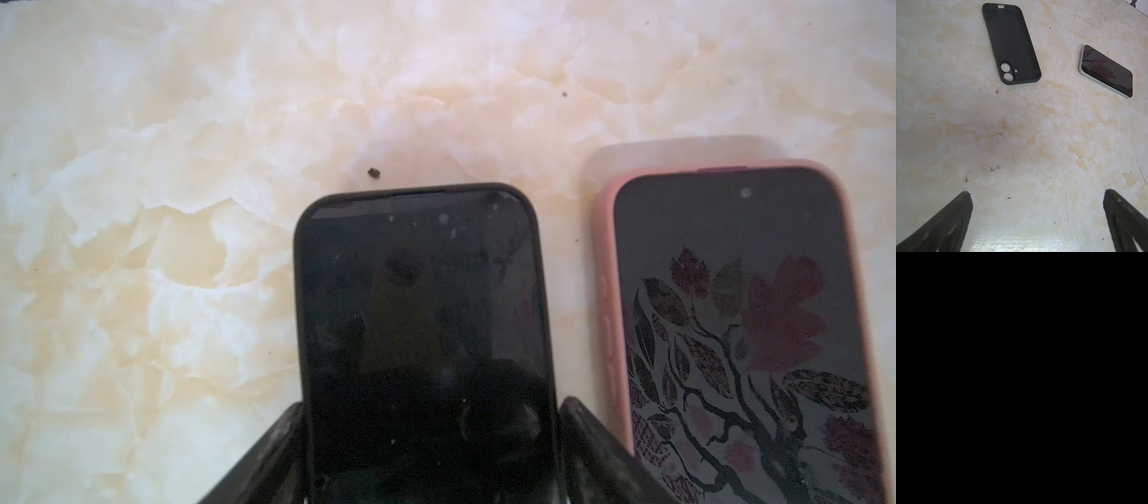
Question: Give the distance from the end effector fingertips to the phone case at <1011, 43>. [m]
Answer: 0.247

